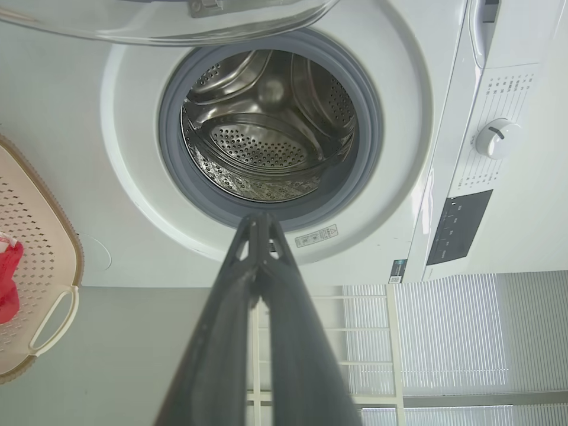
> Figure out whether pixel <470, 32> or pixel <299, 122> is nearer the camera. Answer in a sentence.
Pixel <470, 32> is nearer the lens.
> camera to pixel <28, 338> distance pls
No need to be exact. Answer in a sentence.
It's 40 cm away.
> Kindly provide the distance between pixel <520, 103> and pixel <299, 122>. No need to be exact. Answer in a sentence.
That's roughly 32 cm.
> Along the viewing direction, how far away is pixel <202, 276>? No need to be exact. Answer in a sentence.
I'd estimate 60 cm.
